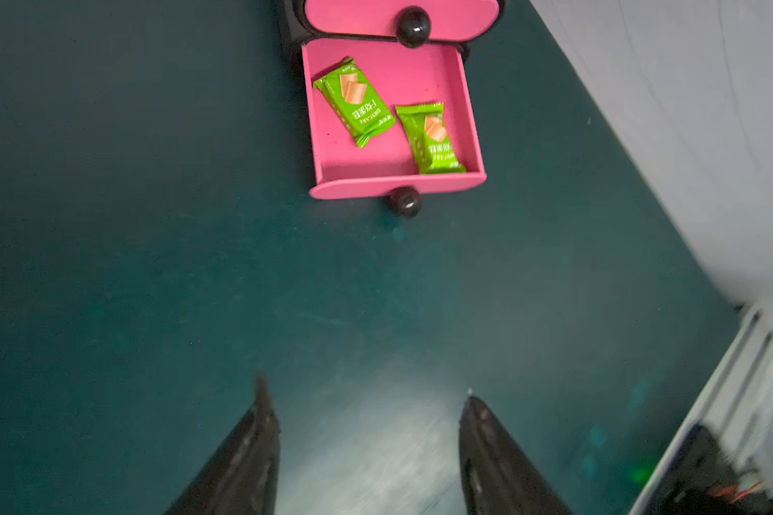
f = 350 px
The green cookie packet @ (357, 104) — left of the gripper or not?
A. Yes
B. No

A

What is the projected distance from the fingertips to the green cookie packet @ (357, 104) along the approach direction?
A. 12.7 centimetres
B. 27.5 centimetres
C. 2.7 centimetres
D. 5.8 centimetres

B

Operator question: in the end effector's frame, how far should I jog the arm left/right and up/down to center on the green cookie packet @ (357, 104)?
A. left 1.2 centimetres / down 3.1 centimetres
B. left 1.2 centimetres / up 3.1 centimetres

B

